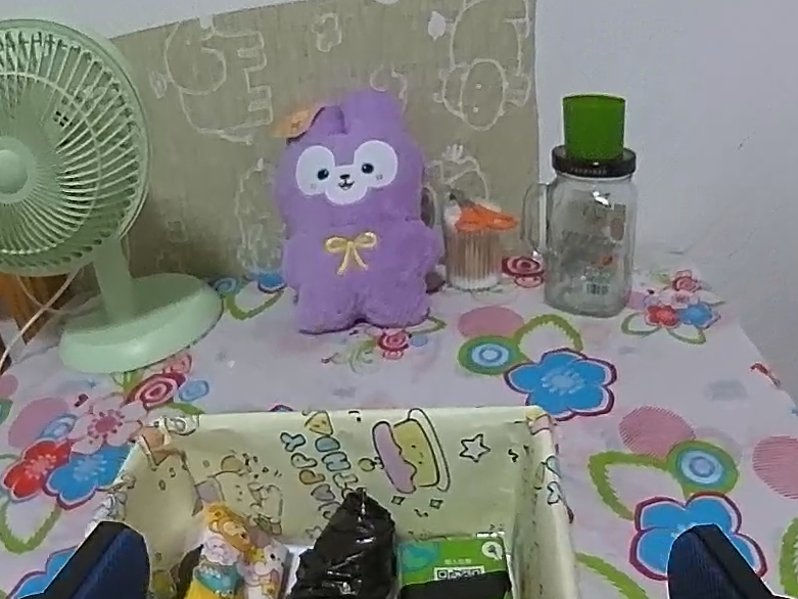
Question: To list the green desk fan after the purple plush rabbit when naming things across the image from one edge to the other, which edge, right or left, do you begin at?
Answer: Right.

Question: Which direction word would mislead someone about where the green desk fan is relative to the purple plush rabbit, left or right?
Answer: Right.

